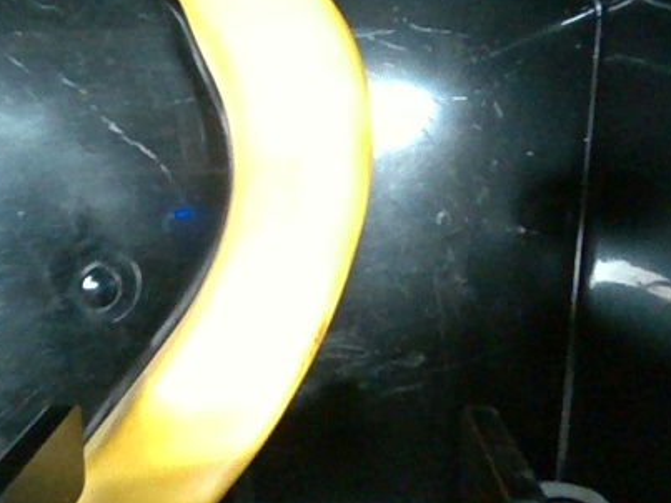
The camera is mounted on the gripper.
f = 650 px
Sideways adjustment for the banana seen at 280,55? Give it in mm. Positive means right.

2

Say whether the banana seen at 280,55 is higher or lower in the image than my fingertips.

higher

